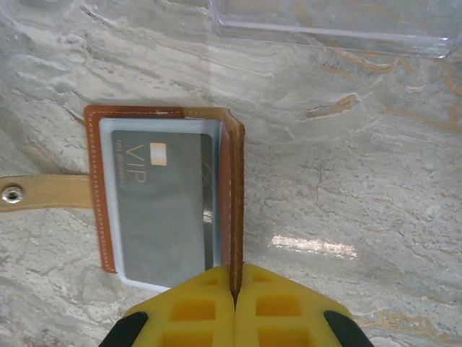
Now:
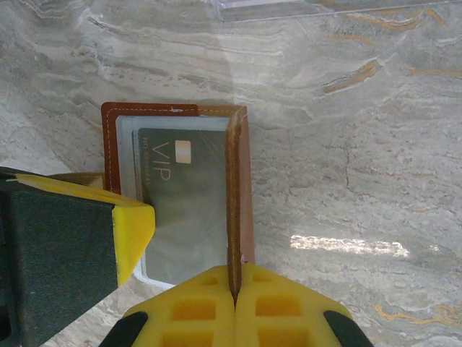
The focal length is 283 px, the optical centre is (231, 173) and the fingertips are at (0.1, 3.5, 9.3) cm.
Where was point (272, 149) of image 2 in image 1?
[253, 162]
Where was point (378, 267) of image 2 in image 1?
[335, 276]
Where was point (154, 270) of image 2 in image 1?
[132, 271]
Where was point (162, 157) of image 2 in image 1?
[136, 159]
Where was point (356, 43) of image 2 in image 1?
[339, 77]
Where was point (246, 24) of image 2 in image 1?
[242, 42]
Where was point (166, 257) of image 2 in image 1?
[143, 258]
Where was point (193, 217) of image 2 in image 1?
[169, 219]
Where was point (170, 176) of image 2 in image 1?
[145, 179]
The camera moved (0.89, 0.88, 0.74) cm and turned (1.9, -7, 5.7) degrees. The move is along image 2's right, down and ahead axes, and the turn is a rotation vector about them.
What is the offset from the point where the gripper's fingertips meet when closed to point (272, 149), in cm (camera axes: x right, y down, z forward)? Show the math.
In image 1: (253, 162)
Lens distortion: small
With the camera's turn undone = (253, 162) rotated by (-1.9, 7, -5.7) degrees = (287, 167)
Disparity in y = 167 - 149 = 18 px
Pixels from centre = 167 - 173 = -6 px
Depth = (focal length * move down - pixels from centre * move ahead) / disparity = (283 * 0.88 - (-6) * 0.74) / 18 = (249.04 - (-4.44)) / 18 = 253.48 / 18 = 14.1 cm
Right of the camera = (x - centre x) * depth / focal length = (272 - 231) * 14.1 / 283 = 2.0 cm
Down from the camera = (y - centre y) * depth / focal length = (149 - 173) * 14.1 / 283 = -1.2 cm
From the fingertips = (right, down, depth) - fingertips = (2.0, -1.2, 14.1) - (0.1, 3.5, 9.3) = (1.9, -4.7, 4.8) cm
Is that point where the fingertips would close? no
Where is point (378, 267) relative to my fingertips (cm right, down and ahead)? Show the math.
In image 1: (335, 276)
Lens distortion: small
With the camera's turn undone = (335, 276) rotated by (-1.9, 7, -5.7) degrees = (389, 280)
Disparity in y = 280 - 267 = 13 px
Pixels from centre = 280 - 173 = 107 px
Depth = (focal length * move down - pixels from centre * move ahead) / disparity = (283 * 0.88 - 107 * 0.74) / 13 = (249.04 - 79.18) / 13 = 169.86 / 13 = 13.1 cm
Right of the camera = (x - centre x) * depth / focal length = (378 - 231) * 13.1 / 283 = 6.8 cm
Down from the camera = (y - centre y) * depth / focal length = (267 - 173) * 13.1 / 283 = 4.4 cm
From the fingertips = (right, down, depth) - fingertips = (6.8, 4.4, 13.1) - (0.1, 3.5, 9.3) = (6.7, 0.9, 3.8) cm
Is that point where the fingertips would close? no
